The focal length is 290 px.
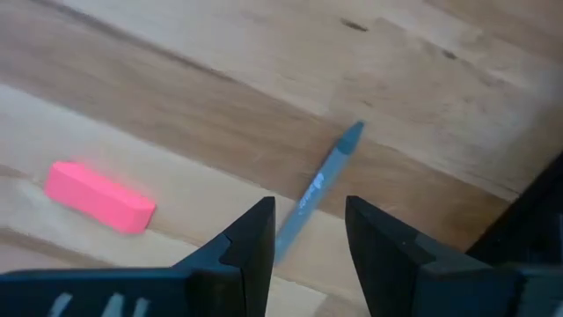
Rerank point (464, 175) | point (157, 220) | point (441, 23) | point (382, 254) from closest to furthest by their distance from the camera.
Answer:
point (382, 254)
point (441, 23)
point (464, 175)
point (157, 220)

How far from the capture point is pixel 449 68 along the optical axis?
0.111 m

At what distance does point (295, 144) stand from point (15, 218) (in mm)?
162

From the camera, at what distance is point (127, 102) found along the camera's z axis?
0.410 ft

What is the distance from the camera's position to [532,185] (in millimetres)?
130

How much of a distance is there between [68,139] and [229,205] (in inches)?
3.24

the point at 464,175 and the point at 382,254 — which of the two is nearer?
the point at 382,254

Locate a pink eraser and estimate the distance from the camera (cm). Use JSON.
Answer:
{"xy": [99, 195], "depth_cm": 14.1}

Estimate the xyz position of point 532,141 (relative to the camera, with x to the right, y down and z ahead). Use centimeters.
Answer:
(10.6, -0.8, 12.2)

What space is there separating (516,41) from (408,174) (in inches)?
2.55

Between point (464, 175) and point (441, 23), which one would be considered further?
point (464, 175)

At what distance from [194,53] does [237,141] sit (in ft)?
0.133

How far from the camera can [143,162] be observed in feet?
0.451

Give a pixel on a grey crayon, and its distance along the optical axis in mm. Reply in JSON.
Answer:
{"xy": [318, 187], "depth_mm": 136}

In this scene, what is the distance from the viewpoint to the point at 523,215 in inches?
5.13

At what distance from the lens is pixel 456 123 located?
121 mm

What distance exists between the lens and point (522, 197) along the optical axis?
0.433ft

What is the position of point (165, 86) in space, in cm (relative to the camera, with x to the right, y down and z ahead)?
(-5.2, -3.1, 12.1)

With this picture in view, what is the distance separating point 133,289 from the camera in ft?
0.114
